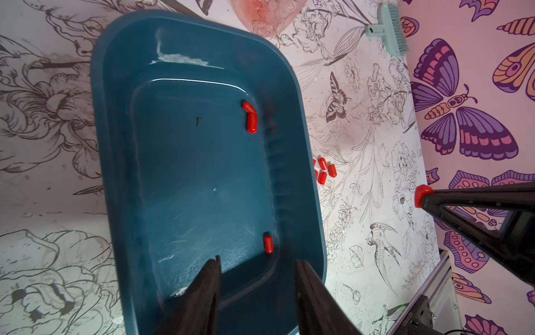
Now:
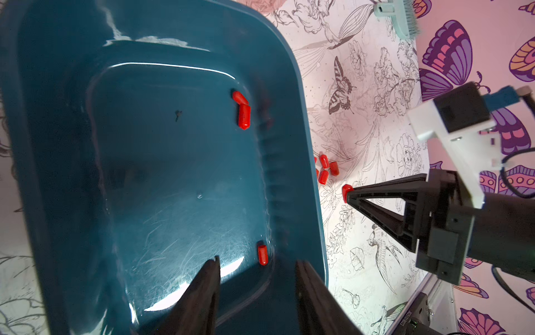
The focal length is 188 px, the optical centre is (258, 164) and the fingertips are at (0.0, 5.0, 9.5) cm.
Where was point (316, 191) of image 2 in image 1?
[316, 190]
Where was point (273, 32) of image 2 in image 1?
[276, 52]
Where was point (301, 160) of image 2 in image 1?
[302, 161]
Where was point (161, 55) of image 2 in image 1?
[187, 72]
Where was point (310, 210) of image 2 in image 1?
[310, 207]
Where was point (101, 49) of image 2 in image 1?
[145, 67]
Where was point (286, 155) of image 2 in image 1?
[288, 157]
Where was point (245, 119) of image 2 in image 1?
[253, 125]
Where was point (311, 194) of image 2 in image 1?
[311, 193]
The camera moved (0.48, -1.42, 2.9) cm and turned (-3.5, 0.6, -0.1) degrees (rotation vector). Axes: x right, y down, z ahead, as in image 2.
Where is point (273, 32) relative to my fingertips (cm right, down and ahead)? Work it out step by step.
In image 1: (276, 52)
Lens distortion: small
Without the rotation = (276, 52) rotated by (3.5, -0.6, 0.1) degrees = (275, 36)
Shift in y = 36 − 32 = 4 px, too small to triangulate
Depth ≈ 14.0 cm
Right of the camera ≈ 1.2 cm
Down from the camera ≈ -9.2 cm
From the fingertips = (right, down, depth) − fingertips = (1.2, -9.2, 14.0) − (0.0, 5.0, 9.5) = (1.2, -14.2, 4.5) cm
Between the fingers? no
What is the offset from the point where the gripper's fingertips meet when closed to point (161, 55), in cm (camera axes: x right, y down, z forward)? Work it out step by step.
In image 1: (187, 72)
Lens distortion: small
Without the rotation = (187, 72) rotated by (3.5, -0.6, 0.1) degrees = (183, 57)
Shift in x = 183 − 161 = 22 px
Pixels from centre = 183 − 258 = -75 px
Depth = (focal length × move right − pixels from centre × move ahead) / shift = (188 × 0.48 − (-75) × 2.9) / 22 = (90.24 − (-217.5)) / 22 = 307.74 / 22 = 14.0 cm
Right of the camera ≈ -7.2 cm
Down from the camera ≈ -7.6 cm
From the fingertips = (right, down, depth) − fingertips = (-7.2, -7.6, 14.0) − (0.0, 5.0, 9.5) = (-7.2, -12.6, 4.5) cm
Between the fingers? no
